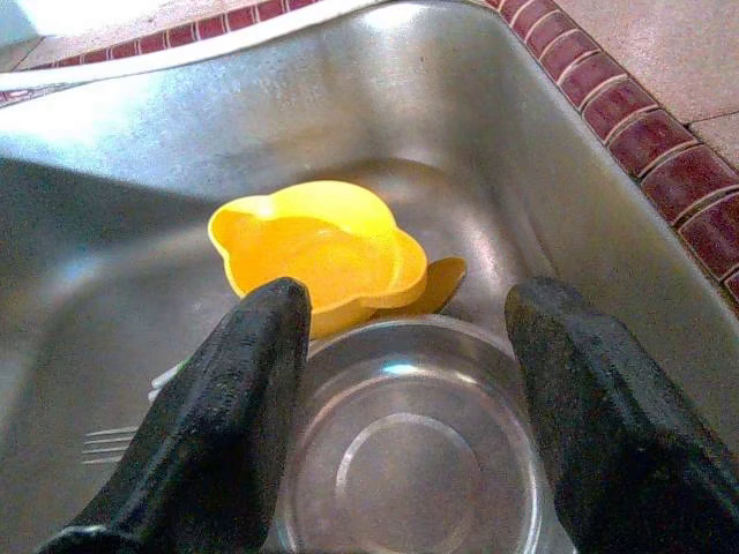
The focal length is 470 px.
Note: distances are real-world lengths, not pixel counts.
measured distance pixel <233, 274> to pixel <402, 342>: 110 millimetres
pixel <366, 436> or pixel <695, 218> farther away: pixel <366, 436>
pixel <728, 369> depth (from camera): 101 millimetres
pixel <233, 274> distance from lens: 277 millimetres
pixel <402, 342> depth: 244 millimetres
